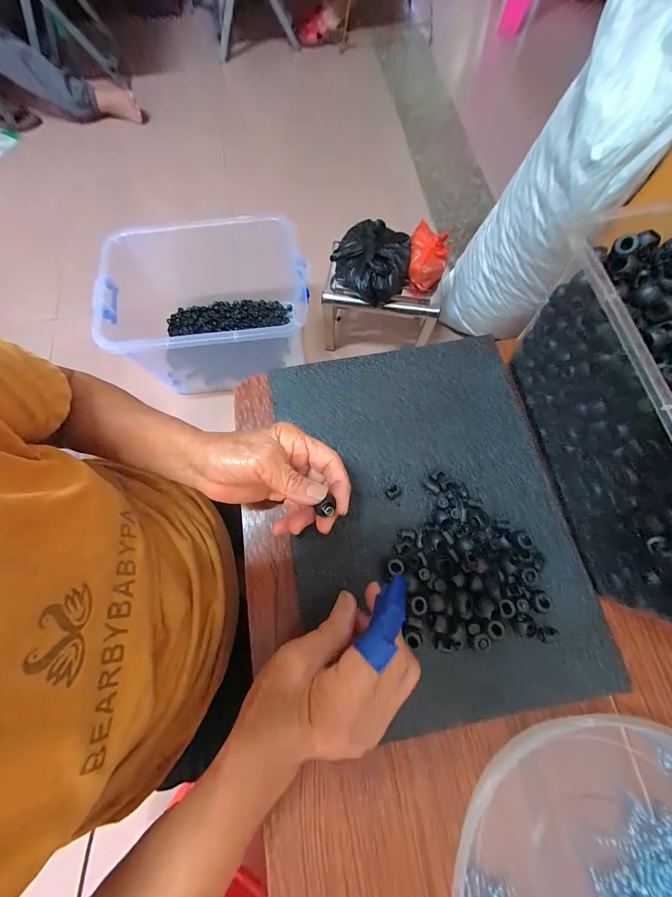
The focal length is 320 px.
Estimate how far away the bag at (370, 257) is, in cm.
76.7
